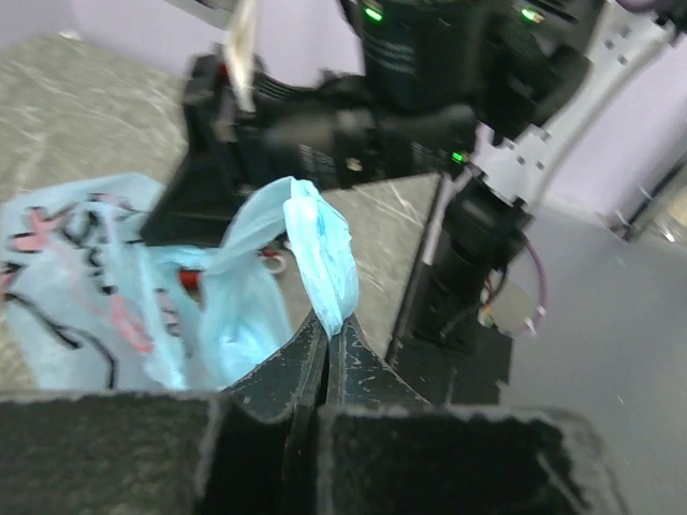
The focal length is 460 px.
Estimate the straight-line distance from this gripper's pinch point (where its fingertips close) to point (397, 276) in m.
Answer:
0.421

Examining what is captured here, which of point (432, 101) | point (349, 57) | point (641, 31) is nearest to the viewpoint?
point (432, 101)

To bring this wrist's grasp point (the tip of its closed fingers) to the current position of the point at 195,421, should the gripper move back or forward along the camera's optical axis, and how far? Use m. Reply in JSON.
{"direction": "back", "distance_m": 0.116}

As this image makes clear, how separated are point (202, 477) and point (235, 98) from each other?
0.210 metres

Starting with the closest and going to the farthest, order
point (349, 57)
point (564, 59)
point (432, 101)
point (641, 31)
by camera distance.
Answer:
1. point (432, 101)
2. point (564, 59)
3. point (641, 31)
4. point (349, 57)

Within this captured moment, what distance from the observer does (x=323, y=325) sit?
119mm

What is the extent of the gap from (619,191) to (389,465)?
2.708 ft

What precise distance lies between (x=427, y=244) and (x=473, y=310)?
121 millimetres

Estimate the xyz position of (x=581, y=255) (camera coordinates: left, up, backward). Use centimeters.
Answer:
(-34.7, 0.2, -66.4)

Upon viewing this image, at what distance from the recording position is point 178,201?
0.266 metres

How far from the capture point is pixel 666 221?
767 millimetres

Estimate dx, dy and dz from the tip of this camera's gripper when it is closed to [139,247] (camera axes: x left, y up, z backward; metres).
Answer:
(0.124, 0.025, -0.140)

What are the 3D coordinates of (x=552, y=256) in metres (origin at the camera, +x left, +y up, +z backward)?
(-0.297, 0.001, -0.649)

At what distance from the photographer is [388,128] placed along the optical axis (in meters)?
0.225

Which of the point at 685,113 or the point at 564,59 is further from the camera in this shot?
the point at 685,113

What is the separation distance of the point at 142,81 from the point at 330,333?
770 mm

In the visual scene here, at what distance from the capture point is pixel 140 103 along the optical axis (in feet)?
2.315

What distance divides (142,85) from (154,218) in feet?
1.861

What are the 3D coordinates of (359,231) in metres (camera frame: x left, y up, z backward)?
(-0.021, 0.034, -0.606)

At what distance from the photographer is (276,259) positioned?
536mm

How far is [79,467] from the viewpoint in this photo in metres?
0.031

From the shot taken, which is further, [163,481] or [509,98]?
[509,98]

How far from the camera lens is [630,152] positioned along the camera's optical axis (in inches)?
26.81

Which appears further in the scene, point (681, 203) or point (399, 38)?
point (681, 203)

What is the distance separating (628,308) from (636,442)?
0.204 meters

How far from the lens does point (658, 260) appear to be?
70.2 centimetres

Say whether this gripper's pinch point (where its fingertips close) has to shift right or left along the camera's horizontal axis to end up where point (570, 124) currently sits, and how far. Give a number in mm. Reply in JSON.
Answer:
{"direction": "right", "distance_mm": 206}
